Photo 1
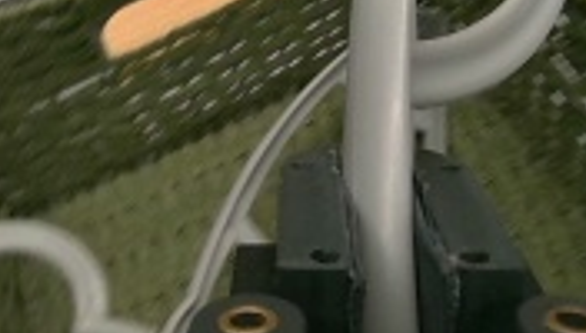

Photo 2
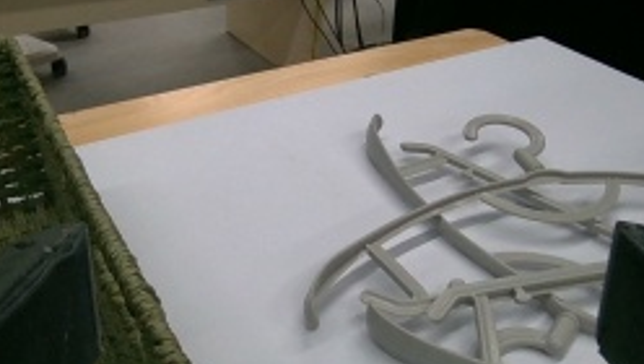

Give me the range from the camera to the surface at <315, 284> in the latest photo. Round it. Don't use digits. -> thirty-three centimetres
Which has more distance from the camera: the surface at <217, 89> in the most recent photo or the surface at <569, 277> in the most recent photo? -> the surface at <217, 89> in the most recent photo
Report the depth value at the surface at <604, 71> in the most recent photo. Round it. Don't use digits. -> sixty-seven centimetres
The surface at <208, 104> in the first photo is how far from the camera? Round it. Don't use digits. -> thirty-seven centimetres
